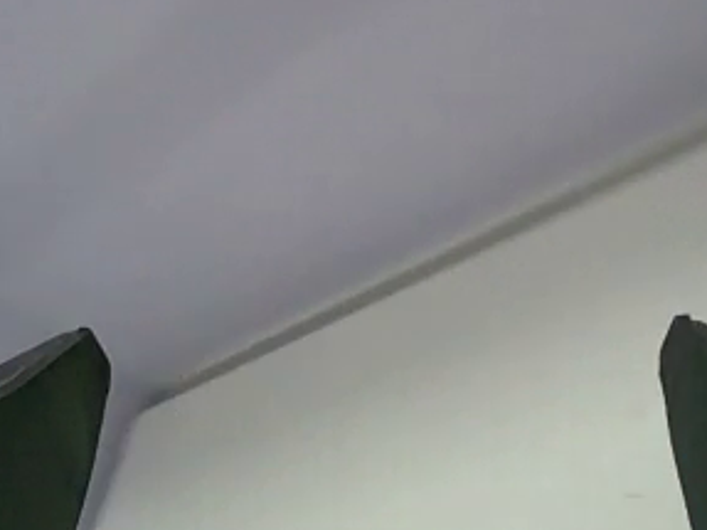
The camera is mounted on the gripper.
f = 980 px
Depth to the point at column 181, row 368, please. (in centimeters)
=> 109.4 cm from the camera.
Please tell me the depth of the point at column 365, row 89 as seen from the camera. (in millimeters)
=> The camera is 718 mm from the point at column 365, row 89.
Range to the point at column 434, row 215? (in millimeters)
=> 810 mm, roughly.
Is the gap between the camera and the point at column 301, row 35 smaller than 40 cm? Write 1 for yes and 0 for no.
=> 0
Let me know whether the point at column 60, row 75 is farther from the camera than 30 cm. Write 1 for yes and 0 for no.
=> 1
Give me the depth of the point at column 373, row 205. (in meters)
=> Somewhere near 0.819 m.
